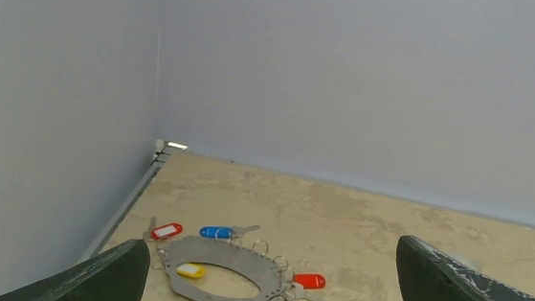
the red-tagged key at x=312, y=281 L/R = Right.
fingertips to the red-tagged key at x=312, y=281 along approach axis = 0.190 metres.
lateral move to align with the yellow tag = Left: 0.121 metres.
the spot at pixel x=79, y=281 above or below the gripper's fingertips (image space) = Below.
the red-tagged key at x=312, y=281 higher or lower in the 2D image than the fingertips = Lower.
